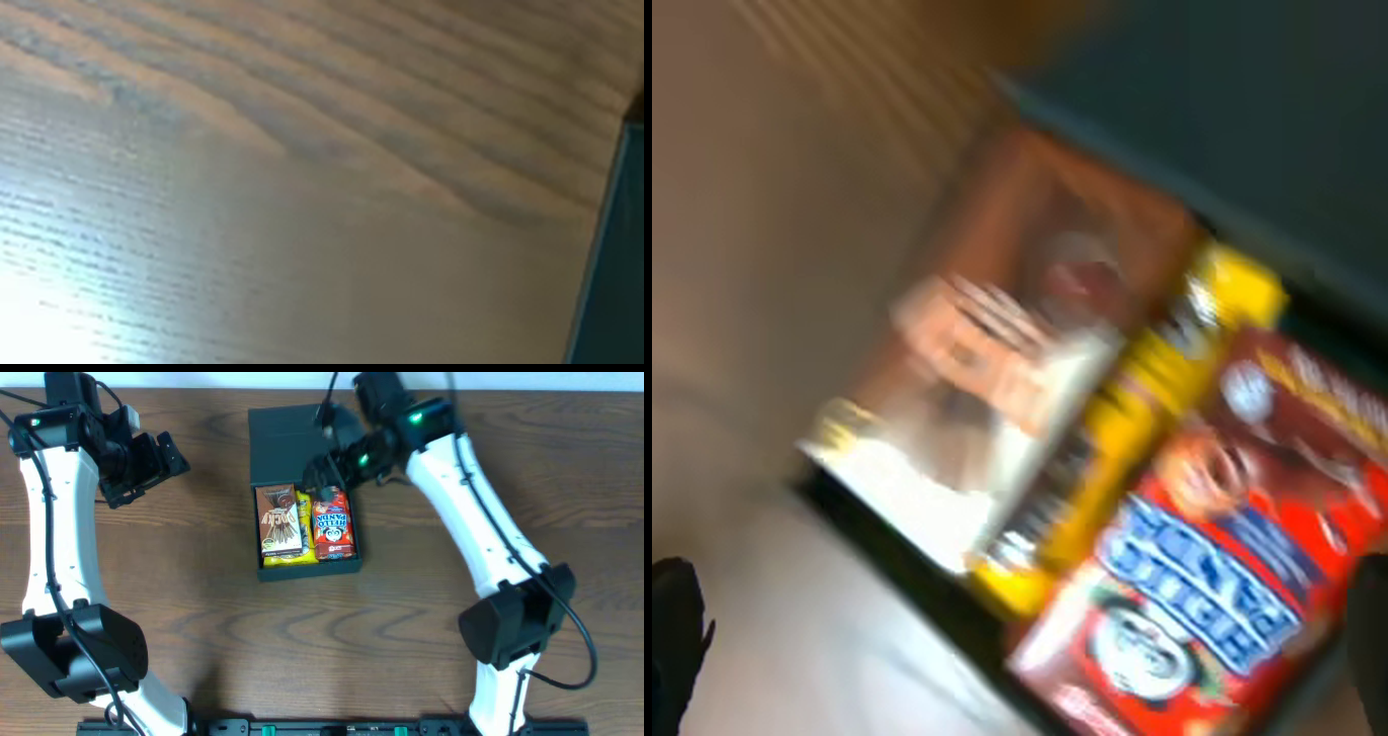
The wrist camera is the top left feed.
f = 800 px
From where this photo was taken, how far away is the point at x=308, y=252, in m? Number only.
0.303
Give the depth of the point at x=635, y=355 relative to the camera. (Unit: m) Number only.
0.278
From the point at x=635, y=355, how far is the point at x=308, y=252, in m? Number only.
0.128
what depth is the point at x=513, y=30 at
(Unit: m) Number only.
0.298
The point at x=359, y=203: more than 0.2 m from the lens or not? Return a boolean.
true
